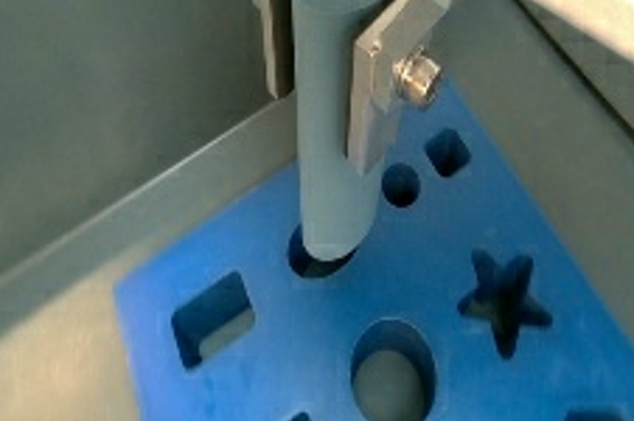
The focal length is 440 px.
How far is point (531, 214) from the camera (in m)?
0.244
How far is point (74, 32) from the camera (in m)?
0.269
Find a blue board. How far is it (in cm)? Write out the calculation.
Location: (509, 346)
Endpoints: (122, 321), (612, 321)
Size in pixels = 612 - 122 = 490 px
Actual size ~ 26.1 cm
Distance from the camera = focal length * actual size / size in pixels = 440 * 26.1 / 490 = 23.4 cm
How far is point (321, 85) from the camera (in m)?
0.127
